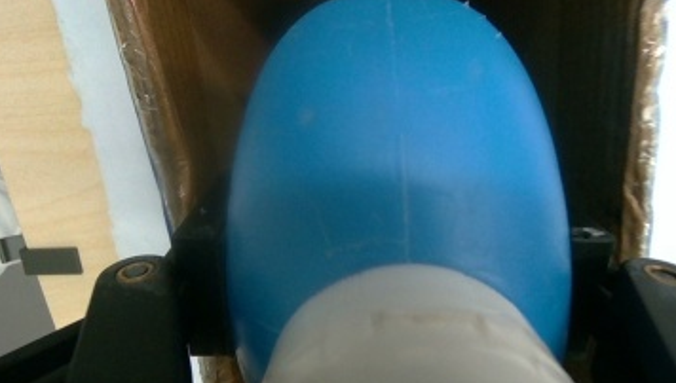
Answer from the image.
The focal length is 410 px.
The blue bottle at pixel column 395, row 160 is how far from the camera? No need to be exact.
That's 0.07 m.

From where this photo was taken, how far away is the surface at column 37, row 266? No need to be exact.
The camera is 0.31 m from the surface at column 37, row 266.

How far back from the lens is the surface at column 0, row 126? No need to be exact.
0.28 m from the camera.

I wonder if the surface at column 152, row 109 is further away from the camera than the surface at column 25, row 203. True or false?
False

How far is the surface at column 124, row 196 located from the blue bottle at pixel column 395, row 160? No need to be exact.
It's about 0.25 m.

